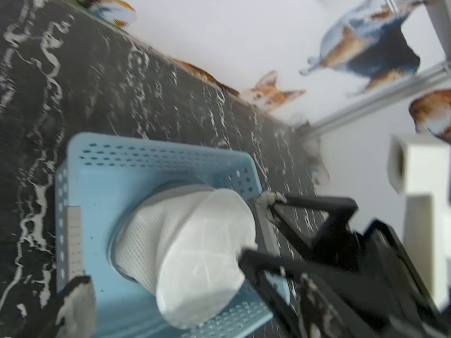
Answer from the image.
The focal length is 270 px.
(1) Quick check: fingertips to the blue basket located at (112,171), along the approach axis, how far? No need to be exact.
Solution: 23 cm
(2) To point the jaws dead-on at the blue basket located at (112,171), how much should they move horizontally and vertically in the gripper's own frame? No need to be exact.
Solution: left: 11 cm and down: 10 cm
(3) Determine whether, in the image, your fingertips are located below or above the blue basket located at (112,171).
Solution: below
